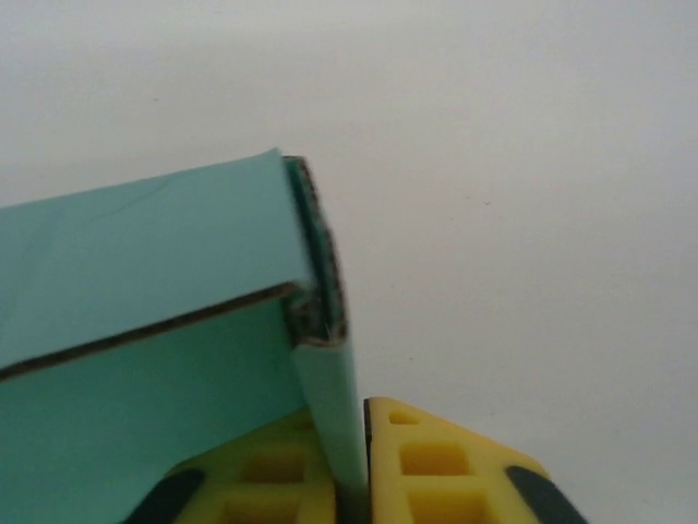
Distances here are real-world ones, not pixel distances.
Query: Pixel (387, 154) from pixel (344, 16), distance? Tell me briefly.
Result: Estimated: 9.6 cm.
Query: Pixel (421, 362) from pixel (361, 284), distance? Tell me briefly.
Result: Estimated: 4.0 cm.
Query: Pixel (376, 46) from pixel (633, 504), distance? Tell me briefly.
Result: Estimated: 23.4 cm.
Query: So how far away from us is pixel (273, 105) in this picture? Answer in a sentence.
Result: I'd estimate 21.6 cm.
Query: between pixel (387, 154) and pixel (421, 362) which is further from camera
Answer in a sentence.
Result: Pixel (387, 154), it's more distant.
Query: What's farther from the viewpoint: pixel (361, 284) or pixel (376, 46)? Answer in a sentence.
Result: Pixel (376, 46), it's more distant.
